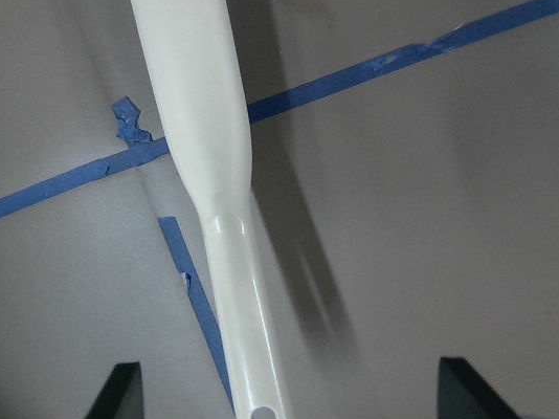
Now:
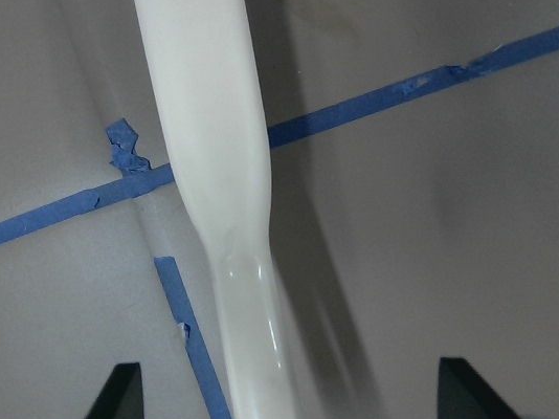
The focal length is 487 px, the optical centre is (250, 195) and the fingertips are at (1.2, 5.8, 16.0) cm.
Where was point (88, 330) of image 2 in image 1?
[104, 279]
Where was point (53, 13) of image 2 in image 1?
[61, 2]
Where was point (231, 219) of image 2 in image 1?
[218, 186]
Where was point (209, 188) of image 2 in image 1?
[199, 160]
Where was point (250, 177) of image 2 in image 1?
[233, 150]
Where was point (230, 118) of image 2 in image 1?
[215, 101]
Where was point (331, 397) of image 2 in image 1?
[312, 334]
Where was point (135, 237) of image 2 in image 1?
[141, 199]
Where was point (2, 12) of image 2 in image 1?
[17, 3]
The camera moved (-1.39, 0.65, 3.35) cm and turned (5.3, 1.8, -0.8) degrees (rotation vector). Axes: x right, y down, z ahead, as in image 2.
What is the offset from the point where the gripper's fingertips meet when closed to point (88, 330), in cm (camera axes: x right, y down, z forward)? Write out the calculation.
In image 1: (104, 279)
Lens distortion: small
Corrected for the turn = (104, 279) rotated by (-5.3, -1.8, 0.8) degrees = (82, 325)
Disparity in x = 82 - 88 = -6 px, too small to triangulate
Depth by eye: about 23.8 cm
Right of the camera = (x - centre x) * depth / focal length = (88 - 250) * 23.8 / 487 = -7.9 cm
Down from the camera = (y - centre y) * depth / focal length = (330 - 195) * 23.8 / 487 = 6.6 cm
From the fingertips = (right, down, depth) - fingertips = (-7.9, 6.6, 23.8) - (1.2, 5.8, 16.0) = (-9.1, 0.8, 7.8) cm
Between the fingers? no
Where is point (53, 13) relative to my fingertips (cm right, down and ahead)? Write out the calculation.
In image 1: (61, 2)
Lens distortion: small
Corrected for the turn = (61, 2) rotated by (-5.3, -1.8, 0.8) degrees = (52, 48)
Disparity in y = 48 - 13 = 35 px
Pixels from centre = 48 - 195 = -147 px
Depth = (focal length * move down - pixels from centre * move ahead) / disparity = (487 * 0.65 - (-147) * 3.35) / 35 = (316.55 - (-492.45)) / 35 = 809 / 35 = 23.1 cm
Right of the camera = (x - centre x) * depth / focal length = (53 - 250) * 23.1 / 487 = -9.3 cm
Down from the camera = (y - centre y) * depth / focal length = (13 - 195) * 23.1 / 487 = -8.6 cm
From the fingertips = (right, down, depth) - fingertips = (-9.3, -8.6, 23.1) - (1.2, 5.8, 16.0) = (-10.5, -14.4, 7.1) cm
Between the fingers? no
